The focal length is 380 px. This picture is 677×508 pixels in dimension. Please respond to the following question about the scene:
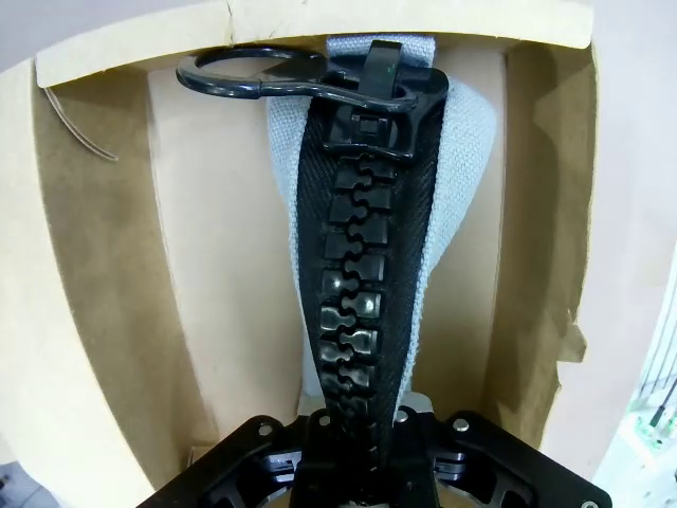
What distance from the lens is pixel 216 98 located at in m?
0.167

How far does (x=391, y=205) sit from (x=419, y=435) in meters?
0.062

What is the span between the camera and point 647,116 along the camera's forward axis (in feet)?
0.555

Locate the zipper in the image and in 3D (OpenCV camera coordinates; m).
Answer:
(355, 265), at (0.003, 0.001, 0.080)

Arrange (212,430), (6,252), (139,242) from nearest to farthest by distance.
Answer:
(6,252) → (139,242) → (212,430)

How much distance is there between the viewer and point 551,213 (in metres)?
0.139

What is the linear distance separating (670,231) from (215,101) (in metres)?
0.296

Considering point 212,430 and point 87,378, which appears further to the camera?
point 212,430

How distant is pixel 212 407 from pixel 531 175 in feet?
0.752

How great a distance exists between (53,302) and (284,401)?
0.495 feet

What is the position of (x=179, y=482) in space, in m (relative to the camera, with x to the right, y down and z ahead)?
(-0.039, 0.055, 0.077)

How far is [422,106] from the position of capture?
83 millimetres

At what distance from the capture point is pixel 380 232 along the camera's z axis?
79 millimetres

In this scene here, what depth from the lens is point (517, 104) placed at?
0.158 m

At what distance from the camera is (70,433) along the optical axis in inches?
5.45

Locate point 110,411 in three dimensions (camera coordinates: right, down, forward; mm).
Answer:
(-95, 63, 131)

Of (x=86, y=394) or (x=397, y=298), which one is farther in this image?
(x=86, y=394)

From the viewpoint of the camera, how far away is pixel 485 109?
0.091 m
